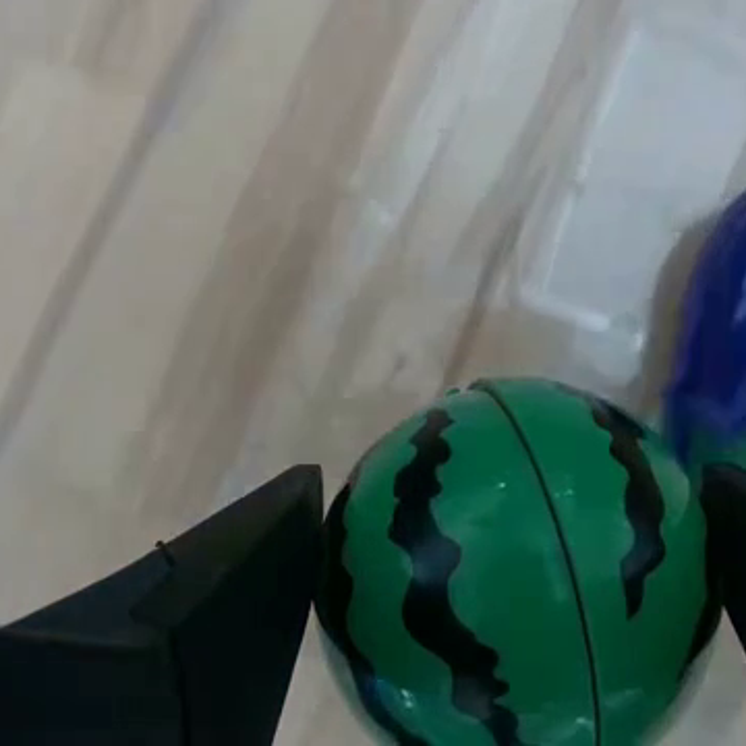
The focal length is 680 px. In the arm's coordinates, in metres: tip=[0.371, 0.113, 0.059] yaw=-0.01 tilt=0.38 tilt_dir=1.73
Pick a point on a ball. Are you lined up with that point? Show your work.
Ball: pixel (382, 529)
Going straight down, the gripper lands at: (504, 488)
Gap right in the picture ≈ -0.015 m
Gap up in the picture ≈ 0.000 m
Picture right, in the arm's axes = (cos(yaw), sin(yaw)) = (cos(-0.01), sin(-0.01)) = (1.000, -0.010)
Picture up, in the arm's axes = (-sin(yaw), cos(yaw)) = (0.010, 1.000)
Move = gap right × picture right + gap up × picture up = -0.015 × (1.000, -0.010) + 0.000 × (0.010, 1.000) = (-0.015, 0.000) m
Target = tip + move = (0.371, 0.113) + (-0.015, 0.000) = (0.356, 0.113) m
Distance to move = √((-0.015)² + 0.000²) = 0.015 m
Lined up (within 0.02 m)? 0.015 < 0.02, so yes
